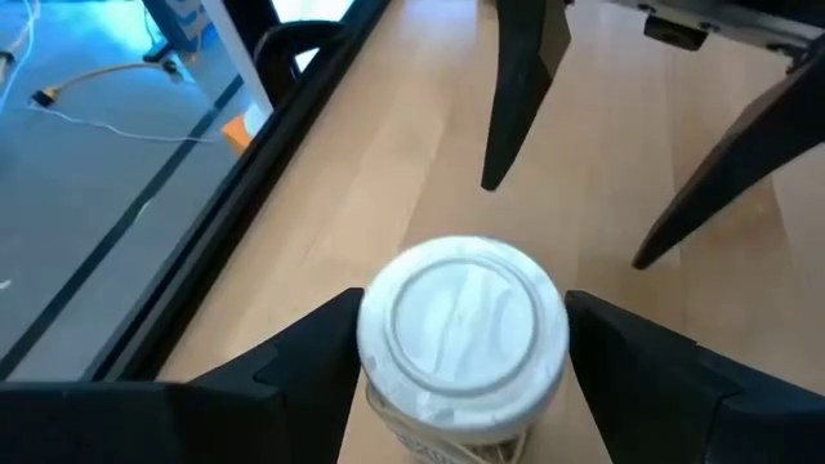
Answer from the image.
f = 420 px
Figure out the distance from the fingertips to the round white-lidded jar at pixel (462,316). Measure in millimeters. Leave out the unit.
22

